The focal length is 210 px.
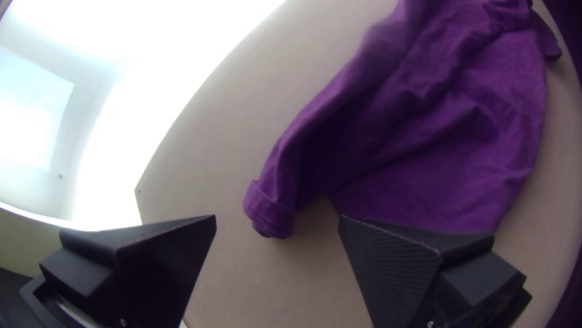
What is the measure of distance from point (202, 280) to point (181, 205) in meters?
0.120

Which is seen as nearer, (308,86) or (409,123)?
(409,123)

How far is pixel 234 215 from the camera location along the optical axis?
0.794ft

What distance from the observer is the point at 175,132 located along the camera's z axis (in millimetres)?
362

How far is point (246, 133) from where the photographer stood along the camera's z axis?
26.7 cm

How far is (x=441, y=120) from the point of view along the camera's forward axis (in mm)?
145

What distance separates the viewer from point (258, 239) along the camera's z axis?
0.218 metres

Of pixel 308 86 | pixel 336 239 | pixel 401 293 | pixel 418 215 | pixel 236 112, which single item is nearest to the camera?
pixel 401 293

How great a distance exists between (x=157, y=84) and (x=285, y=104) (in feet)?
1.222

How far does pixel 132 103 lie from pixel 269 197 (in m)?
0.477

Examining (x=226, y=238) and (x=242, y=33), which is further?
(x=242, y=33)

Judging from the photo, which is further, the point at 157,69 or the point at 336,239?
the point at 157,69

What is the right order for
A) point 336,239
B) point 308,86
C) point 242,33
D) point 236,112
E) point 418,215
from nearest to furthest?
point 418,215 < point 336,239 < point 308,86 < point 236,112 < point 242,33

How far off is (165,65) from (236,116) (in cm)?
29.5

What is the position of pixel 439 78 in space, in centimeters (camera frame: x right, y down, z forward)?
(16.1, -8.8, 14.5)

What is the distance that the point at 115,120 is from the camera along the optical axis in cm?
40.6

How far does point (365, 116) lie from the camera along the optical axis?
0.168 metres

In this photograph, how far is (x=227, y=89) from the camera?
12.41 inches

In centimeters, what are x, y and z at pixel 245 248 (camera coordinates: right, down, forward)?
(-3.5, 9.1, 22.3)

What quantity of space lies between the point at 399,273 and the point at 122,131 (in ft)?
1.972

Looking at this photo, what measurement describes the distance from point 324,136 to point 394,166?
0.071 m

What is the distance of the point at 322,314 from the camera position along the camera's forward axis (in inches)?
6.38

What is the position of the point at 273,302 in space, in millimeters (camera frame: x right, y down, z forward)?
(-3, 142, 189)
